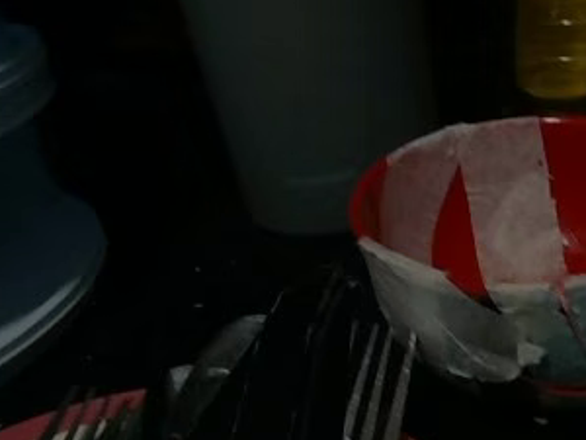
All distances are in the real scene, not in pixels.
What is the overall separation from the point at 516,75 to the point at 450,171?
155mm

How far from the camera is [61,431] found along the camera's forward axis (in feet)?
0.912

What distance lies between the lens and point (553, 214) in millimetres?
321

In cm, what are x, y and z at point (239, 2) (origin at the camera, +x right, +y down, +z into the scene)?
(-2.3, -9.5, 35.3)

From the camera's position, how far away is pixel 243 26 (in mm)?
359

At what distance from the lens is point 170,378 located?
26.8 cm

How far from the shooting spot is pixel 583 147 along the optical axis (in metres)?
0.307

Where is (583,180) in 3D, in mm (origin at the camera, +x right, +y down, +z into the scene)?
(118, -16, 310)

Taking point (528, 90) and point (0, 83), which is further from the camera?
point (528, 90)

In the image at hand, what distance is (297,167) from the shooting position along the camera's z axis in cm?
39.0

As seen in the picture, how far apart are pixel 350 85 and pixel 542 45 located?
0.137 m

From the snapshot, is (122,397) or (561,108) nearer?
(122,397)

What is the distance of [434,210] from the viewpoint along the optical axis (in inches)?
12.65

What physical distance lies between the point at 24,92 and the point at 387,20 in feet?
0.520

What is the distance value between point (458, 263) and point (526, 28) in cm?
17.8

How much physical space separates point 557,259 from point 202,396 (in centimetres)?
15.6

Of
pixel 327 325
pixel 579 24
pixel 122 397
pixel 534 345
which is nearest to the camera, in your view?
pixel 327 325

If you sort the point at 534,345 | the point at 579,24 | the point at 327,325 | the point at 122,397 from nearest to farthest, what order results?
1. the point at 327,325
2. the point at 534,345
3. the point at 122,397
4. the point at 579,24

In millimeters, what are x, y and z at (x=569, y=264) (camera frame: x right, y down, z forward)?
(113, 19, 316)

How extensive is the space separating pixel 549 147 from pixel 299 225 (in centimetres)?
13.9

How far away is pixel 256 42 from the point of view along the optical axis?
361 millimetres

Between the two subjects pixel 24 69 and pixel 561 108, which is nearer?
pixel 24 69

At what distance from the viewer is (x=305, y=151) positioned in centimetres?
38.5
